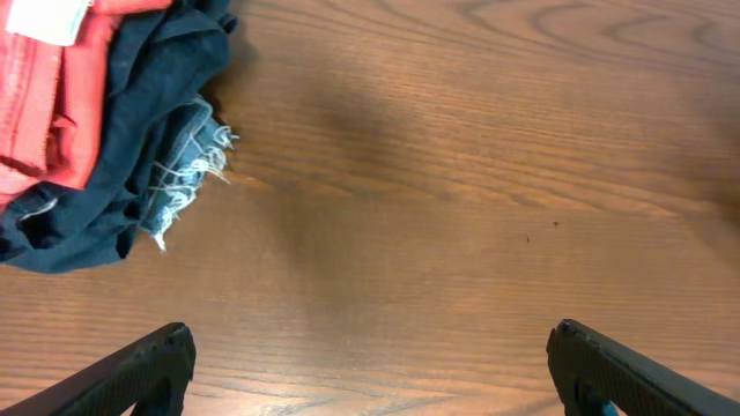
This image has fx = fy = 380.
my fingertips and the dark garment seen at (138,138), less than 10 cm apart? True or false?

false

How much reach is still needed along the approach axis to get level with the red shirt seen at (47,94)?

The red shirt seen at (47,94) is 0.148 m ahead.

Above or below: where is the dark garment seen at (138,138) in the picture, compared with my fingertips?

In the picture, the dark garment seen at (138,138) is above the fingertips.

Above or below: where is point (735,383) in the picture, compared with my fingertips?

In the picture, point (735,383) is below the fingertips.

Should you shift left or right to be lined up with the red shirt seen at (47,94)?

Confirmed: left.

